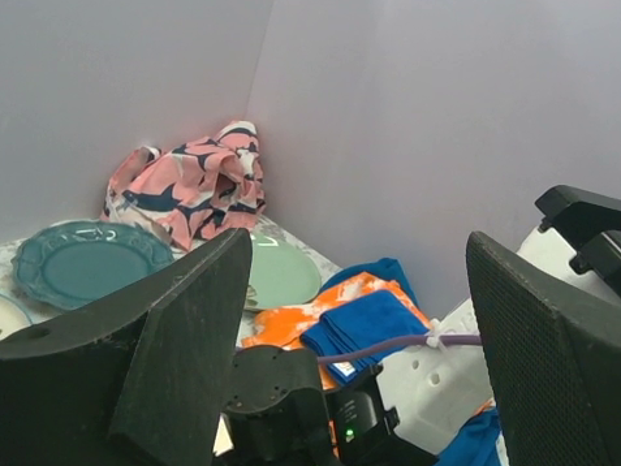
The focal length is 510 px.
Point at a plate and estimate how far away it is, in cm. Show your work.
Location: (73, 263)
Edges: (21, 286), (146, 231)
Span in the image = √((146 − 21)² + (286 − 231)²) = 137 px
Real span ≈ 19.5 cm
Distance from the camera = focal length × real span ÷ span in the image = 510 × 19.5 ÷ 137 = 72.6 cm
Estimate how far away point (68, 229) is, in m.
0.746
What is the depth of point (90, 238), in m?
0.758
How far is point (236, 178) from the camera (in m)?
0.892
